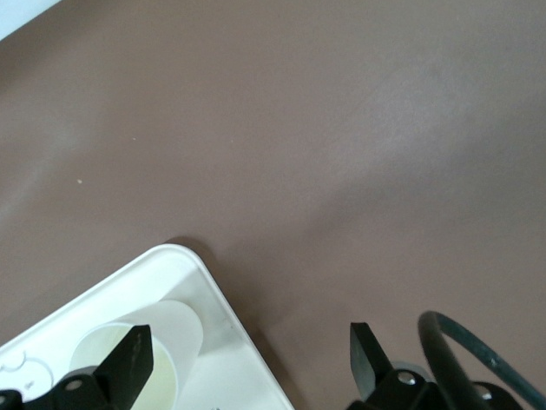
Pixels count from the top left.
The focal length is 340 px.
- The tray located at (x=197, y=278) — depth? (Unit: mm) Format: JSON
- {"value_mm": 288}
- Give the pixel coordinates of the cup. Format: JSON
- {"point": [171, 330]}
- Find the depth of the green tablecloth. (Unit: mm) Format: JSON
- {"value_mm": null}
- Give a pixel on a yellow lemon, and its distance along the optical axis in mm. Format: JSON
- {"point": null, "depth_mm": null}
